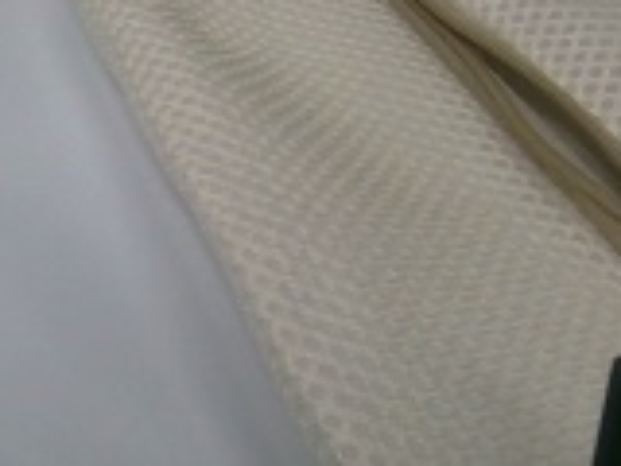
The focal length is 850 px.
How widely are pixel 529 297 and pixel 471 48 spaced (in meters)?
0.07

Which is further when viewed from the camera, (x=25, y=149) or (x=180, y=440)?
(x=25, y=149)

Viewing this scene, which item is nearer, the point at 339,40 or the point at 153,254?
the point at 153,254

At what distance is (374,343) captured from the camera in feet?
0.47

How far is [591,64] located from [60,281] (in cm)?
11.7

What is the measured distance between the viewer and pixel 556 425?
5.31 inches

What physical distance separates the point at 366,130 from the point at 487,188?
26 millimetres

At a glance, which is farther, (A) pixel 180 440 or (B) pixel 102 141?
(B) pixel 102 141

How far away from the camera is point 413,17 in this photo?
209mm

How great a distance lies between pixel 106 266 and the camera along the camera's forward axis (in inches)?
6.08

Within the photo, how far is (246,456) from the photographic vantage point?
13.5 cm

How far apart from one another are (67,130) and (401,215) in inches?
2.77

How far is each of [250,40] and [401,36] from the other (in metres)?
0.03

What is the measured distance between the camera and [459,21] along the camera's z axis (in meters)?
0.20

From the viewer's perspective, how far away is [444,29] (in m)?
0.21

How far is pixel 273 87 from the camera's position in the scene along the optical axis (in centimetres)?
18.4

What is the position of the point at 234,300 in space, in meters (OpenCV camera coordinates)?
(-0.014, 0.012, 0.152)

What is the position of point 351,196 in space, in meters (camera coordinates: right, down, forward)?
(0.007, -0.007, 0.166)

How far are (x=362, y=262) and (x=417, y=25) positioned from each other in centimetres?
7.6

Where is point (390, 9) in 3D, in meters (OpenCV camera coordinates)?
(0.017, -0.051, 0.211)

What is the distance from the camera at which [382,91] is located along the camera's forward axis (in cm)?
19.2
